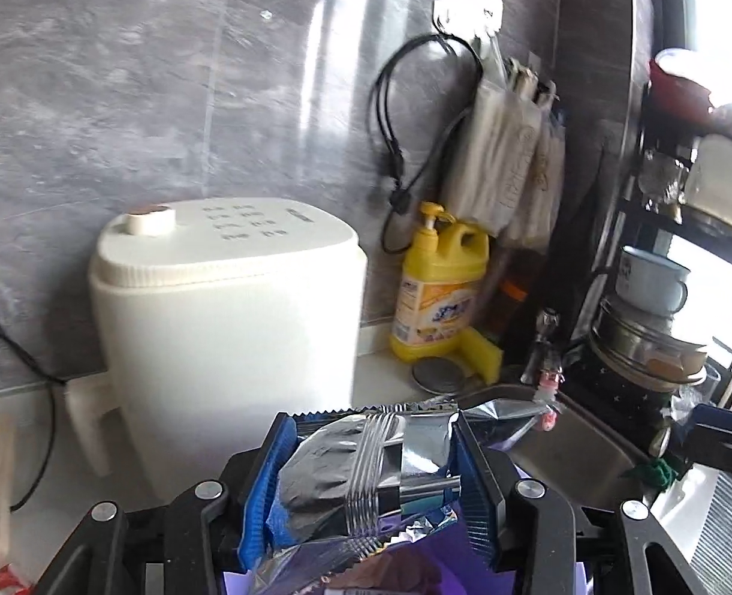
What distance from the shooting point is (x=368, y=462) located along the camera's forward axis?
0.094 metres

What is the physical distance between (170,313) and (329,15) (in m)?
0.385

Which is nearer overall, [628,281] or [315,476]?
[315,476]

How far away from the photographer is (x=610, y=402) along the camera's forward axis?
0.468 metres

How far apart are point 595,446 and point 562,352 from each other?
175 millimetres

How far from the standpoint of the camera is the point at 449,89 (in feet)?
1.529

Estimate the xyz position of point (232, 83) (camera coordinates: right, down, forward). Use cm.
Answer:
(-14.1, -23.2, 32.9)

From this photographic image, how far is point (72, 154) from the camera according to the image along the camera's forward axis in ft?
0.866

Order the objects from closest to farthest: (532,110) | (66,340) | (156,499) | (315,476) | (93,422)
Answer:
(315,476) → (93,422) → (156,499) → (66,340) → (532,110)

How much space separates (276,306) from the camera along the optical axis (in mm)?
209

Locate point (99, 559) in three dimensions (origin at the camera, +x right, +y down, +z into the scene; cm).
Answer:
(-5.2, 4.9, 4.3)

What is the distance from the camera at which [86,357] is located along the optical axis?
1.146 feet

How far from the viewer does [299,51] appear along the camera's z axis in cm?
34.8

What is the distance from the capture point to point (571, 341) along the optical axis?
1.918ft

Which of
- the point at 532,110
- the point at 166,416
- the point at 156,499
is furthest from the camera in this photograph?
the point at 532,110

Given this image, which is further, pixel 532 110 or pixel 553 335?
pixel 553 335

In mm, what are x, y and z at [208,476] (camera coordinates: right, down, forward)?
(-116, 129, 229)

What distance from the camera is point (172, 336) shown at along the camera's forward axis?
184mm

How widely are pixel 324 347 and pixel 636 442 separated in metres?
0.498

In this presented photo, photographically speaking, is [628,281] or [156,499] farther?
[628,281]

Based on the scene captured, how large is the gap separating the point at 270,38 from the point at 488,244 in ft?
1.512

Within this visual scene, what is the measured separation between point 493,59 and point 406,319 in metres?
0.420
